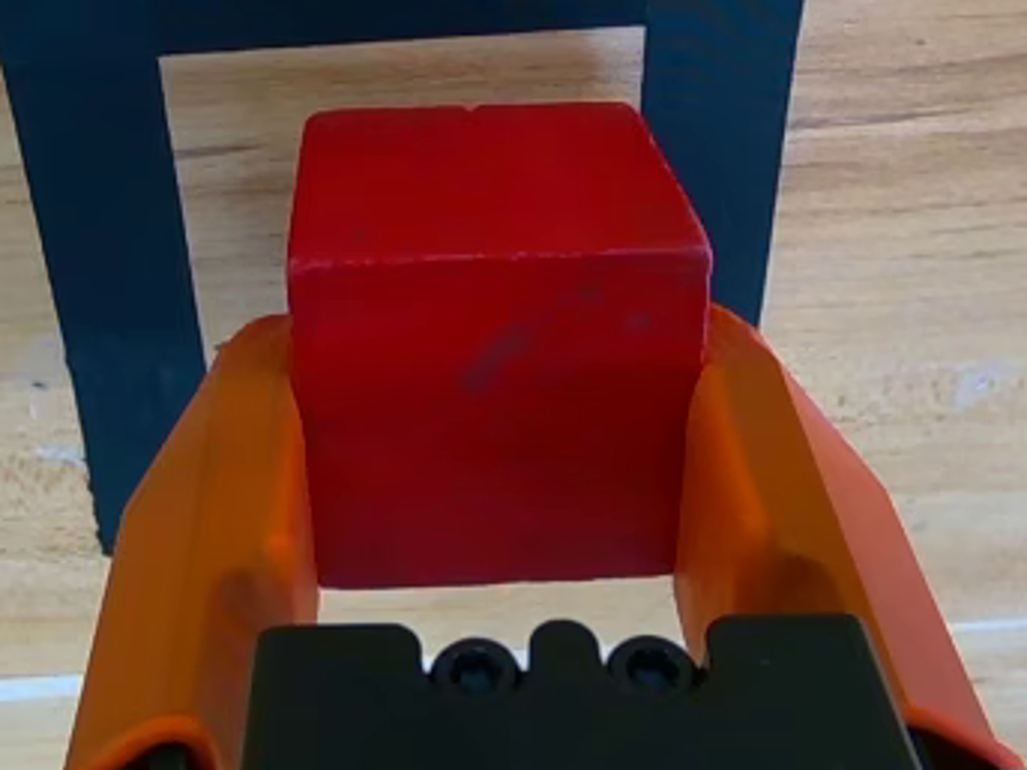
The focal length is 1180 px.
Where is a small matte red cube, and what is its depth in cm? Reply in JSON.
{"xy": [495, 262], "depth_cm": 10.8}
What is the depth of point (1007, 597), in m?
0.205
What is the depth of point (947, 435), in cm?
18.6
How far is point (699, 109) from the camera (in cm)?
15.7
